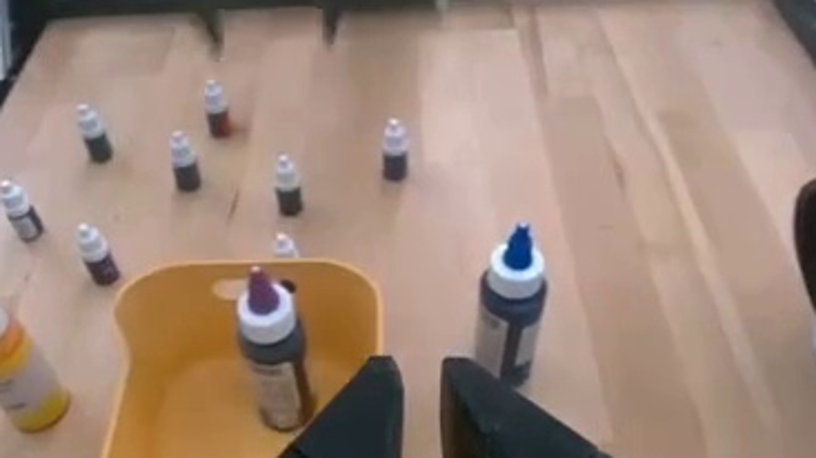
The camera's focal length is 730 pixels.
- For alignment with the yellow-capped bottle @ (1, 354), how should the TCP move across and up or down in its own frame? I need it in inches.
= 7.5 to the left, 4.4 down
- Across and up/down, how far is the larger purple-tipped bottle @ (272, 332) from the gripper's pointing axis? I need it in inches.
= 1.8 to the left, 3.6 down
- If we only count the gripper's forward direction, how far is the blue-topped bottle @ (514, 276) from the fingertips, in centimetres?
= 24.2
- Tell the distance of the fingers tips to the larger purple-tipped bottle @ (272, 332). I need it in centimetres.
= 24.6
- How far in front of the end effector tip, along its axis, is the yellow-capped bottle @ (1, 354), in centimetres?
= 24.2
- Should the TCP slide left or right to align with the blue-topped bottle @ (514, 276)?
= right
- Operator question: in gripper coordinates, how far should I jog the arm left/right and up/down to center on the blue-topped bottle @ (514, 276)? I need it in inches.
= 2.9 to the right, 2.7 down
